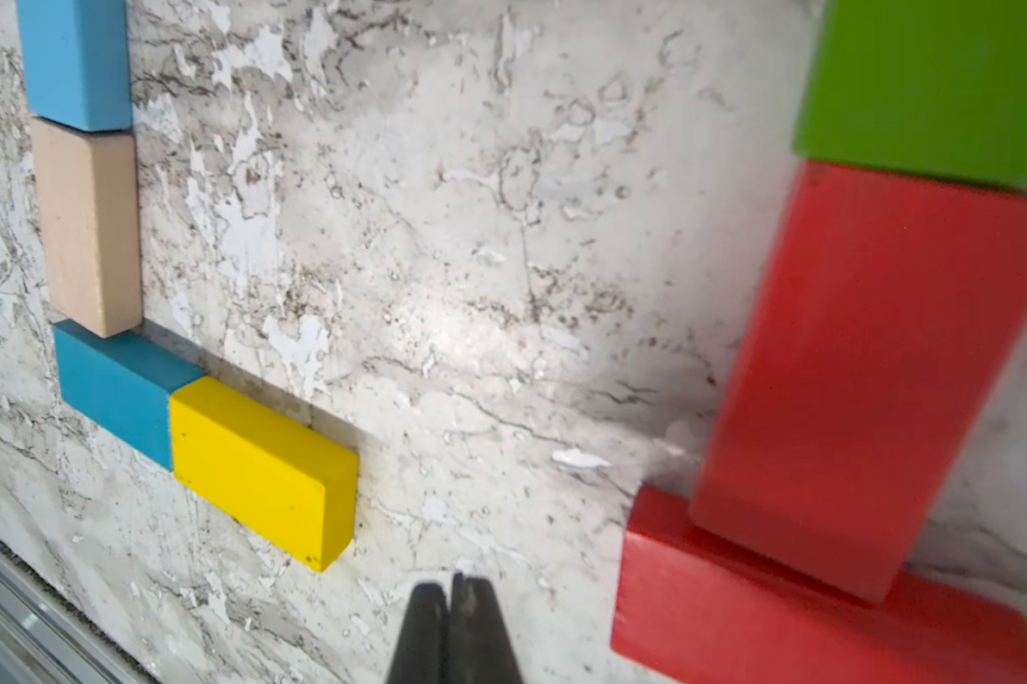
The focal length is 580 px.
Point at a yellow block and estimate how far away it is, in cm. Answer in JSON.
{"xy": [279, 477], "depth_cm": 15.7}
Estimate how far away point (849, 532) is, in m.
0.090
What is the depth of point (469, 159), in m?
0.121
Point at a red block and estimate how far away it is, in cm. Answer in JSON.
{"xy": [911, 265], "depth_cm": 7.7}
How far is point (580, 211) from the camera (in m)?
0.112
